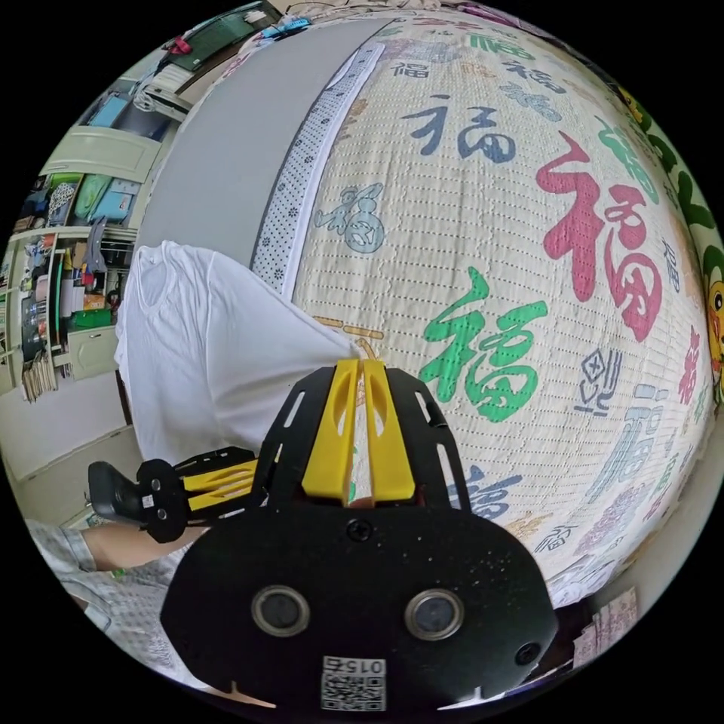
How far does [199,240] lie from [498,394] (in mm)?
412

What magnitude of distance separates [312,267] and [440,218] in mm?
126

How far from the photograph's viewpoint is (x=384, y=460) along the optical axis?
0.222 feet

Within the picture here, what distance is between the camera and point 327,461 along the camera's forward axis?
6.7cm

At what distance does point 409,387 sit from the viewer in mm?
96

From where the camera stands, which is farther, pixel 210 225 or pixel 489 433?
pixel 210 225

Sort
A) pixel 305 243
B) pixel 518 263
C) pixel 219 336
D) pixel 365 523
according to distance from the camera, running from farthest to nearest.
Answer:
1. pixel 219 336
2. pixel 305 243
3. pixel 518 263
4. pixel 365 523

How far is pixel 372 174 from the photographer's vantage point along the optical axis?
0.513ft

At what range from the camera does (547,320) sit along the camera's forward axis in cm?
14.0

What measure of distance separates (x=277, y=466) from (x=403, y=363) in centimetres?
14.1

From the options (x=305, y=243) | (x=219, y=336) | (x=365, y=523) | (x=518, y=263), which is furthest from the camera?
(x=219, y=336)

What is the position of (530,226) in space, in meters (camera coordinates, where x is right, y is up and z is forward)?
(0.150, 0.123, 0.126)

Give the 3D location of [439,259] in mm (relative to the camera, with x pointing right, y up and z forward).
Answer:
(66, 90, 157)

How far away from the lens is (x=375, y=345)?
19.0 cm

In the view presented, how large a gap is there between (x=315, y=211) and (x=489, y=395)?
239 millimetres

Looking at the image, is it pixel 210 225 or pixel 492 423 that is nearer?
pixel 492 423

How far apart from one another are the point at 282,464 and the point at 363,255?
17.6 centimetres

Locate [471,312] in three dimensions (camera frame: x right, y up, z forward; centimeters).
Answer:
(9.1, 4.4, 15.7)

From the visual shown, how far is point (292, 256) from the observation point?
0.193 meters

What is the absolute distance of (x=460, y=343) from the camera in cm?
16.5

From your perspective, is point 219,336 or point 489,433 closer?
point 489,433

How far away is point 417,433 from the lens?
75 millimetres

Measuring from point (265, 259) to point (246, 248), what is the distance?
0.035 meters
